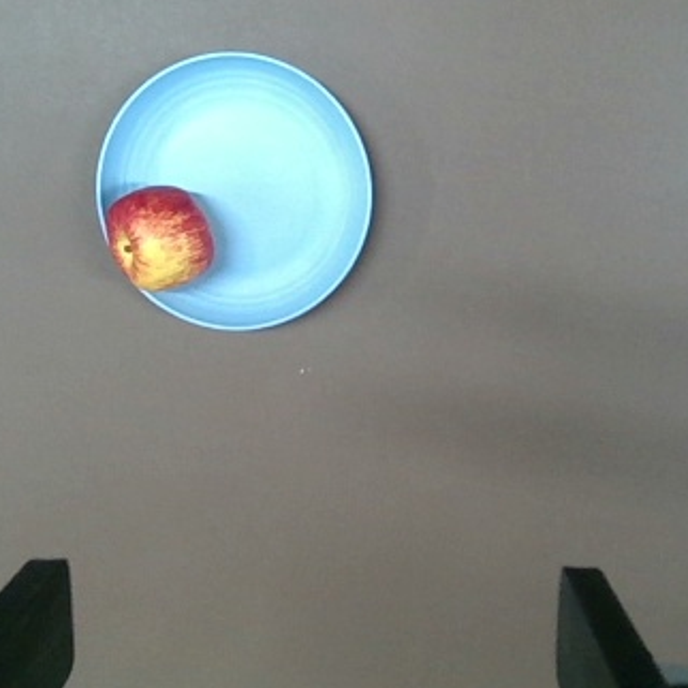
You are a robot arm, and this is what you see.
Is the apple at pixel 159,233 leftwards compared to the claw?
yep
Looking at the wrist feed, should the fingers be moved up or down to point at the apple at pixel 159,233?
up
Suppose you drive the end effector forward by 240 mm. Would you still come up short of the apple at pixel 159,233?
yep
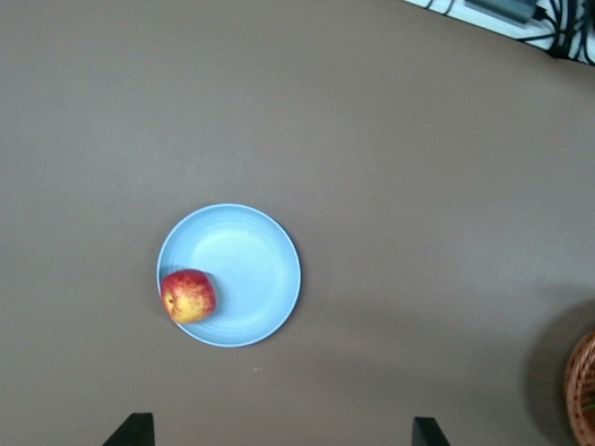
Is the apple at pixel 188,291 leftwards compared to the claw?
yep
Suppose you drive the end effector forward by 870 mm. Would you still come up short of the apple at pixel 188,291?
nope
